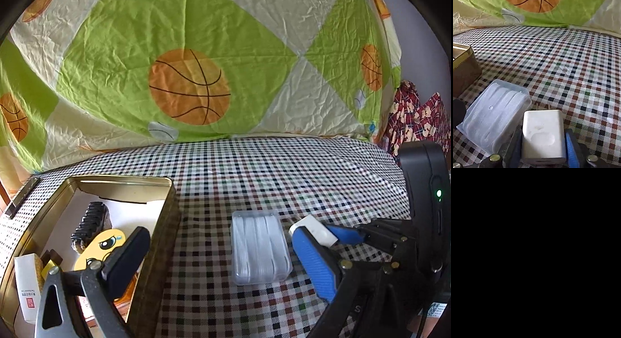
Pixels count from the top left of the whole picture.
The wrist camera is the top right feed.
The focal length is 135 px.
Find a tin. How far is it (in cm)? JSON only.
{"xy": [458, 73], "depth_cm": 16.8}
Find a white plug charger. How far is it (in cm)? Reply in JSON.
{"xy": [542, 136], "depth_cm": 10.5}
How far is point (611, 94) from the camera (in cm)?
16.4
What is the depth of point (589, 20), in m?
0.261
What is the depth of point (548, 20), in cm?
29.7
